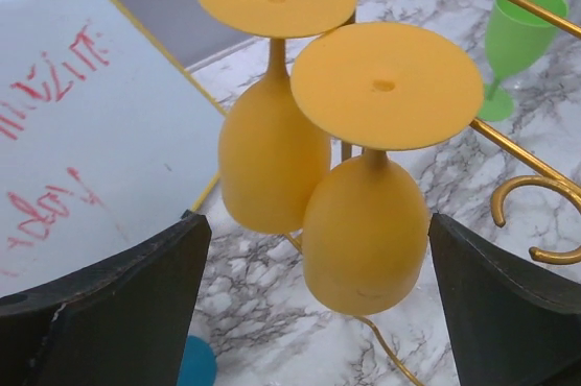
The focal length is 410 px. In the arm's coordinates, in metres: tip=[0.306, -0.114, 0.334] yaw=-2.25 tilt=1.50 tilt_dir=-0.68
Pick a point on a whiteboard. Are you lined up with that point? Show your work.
Whiteboard: at (110, 129)
Going straight down, the gripper lands at: (331, 377)
Error right in the image ≈ -0.227 m
Error up in the image ≈ 0.208 m
Image right, in the arm's axes = (cos(yaw), sin(yaw)) = (cos(-2.25), sin(-2.25)) = (-0.628, -0.778)
Image up, in the arm's axes = (-sin(yaw), cos(yaw)) = (0.778, -0.628)
Move = error right · image right + error up · image up = -0.227 · (-0.628, -0.778) + 0.208 · (0.778, -0.628) = (0.304, 0.046) m
New position = tip + move = (0.306, -0.114) + (0.304, 0.046) = (0.610, -0.068) m
Distance to move = √(0.304² + 0.046²) = 0.307 m
Lined up (within 0.02 m)? 0.307 ≥ 0.02, so no
